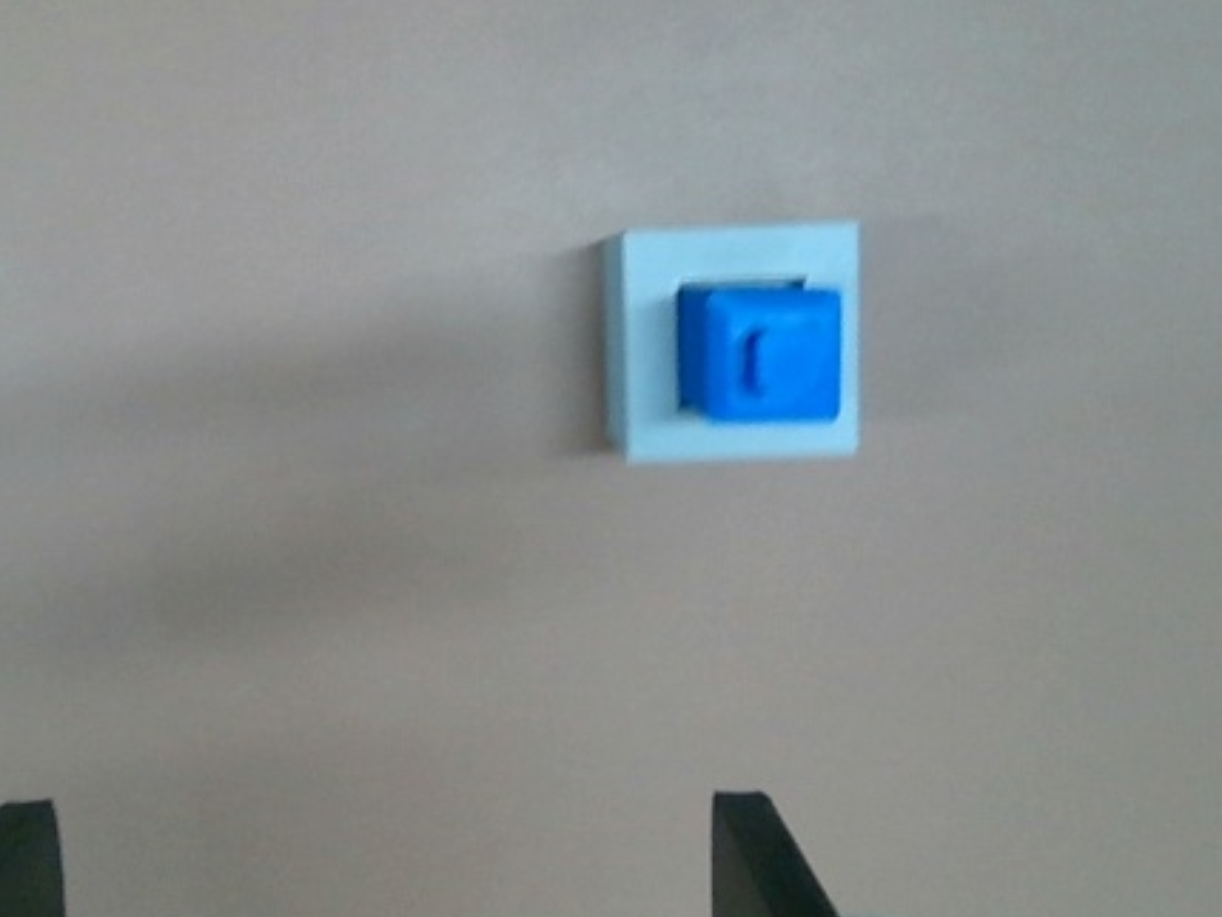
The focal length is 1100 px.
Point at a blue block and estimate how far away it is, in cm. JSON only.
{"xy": [753, 340], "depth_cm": 37.9}
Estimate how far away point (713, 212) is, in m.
0.499
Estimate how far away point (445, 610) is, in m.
0.526
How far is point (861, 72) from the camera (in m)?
0.490
